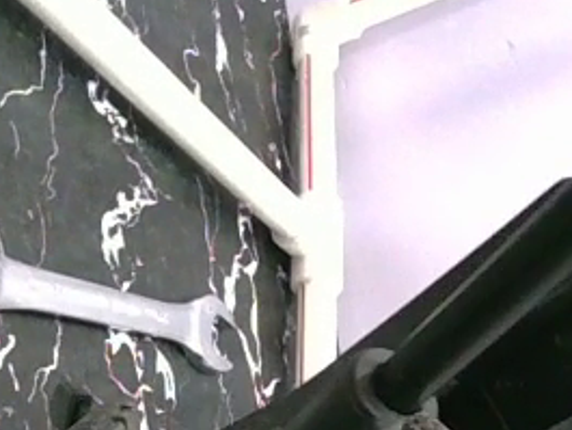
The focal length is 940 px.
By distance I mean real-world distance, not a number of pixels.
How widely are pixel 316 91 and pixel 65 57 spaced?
0.26 metres

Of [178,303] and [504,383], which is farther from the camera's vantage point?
[178,303]

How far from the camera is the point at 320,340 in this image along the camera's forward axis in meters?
0.60

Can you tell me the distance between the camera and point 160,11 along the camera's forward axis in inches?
21.95

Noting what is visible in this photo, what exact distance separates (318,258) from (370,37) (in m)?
0.21

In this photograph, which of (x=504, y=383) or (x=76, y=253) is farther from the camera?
(x=76, y=253)

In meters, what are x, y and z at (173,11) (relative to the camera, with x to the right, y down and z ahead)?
(-0.067, -0.119, 0.572)

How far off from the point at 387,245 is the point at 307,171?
8.8 centimetres

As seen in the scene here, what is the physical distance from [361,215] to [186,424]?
0.922ft

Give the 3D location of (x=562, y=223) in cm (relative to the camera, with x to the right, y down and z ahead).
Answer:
(4.0, 0.2, 13.8)

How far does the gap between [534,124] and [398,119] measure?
0.337 feet

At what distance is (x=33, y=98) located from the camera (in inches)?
17.11

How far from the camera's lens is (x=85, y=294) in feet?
1.38

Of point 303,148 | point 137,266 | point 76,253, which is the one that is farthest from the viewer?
point 303,148

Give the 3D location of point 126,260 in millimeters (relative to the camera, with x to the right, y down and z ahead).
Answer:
(-79, 23, 464)

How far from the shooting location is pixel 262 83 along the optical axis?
2.168 ft

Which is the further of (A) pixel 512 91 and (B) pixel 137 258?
(A) pixel 512 91

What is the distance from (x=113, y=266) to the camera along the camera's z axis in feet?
1.49

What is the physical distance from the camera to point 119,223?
0.47m

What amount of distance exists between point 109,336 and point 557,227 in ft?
1.07

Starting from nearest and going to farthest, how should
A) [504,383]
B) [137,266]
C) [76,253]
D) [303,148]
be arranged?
1. [504,383]
2. [76,253]
3. [137,266]
4. [303,148]

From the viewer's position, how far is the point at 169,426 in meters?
0.46

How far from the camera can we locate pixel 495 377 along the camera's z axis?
220 mm
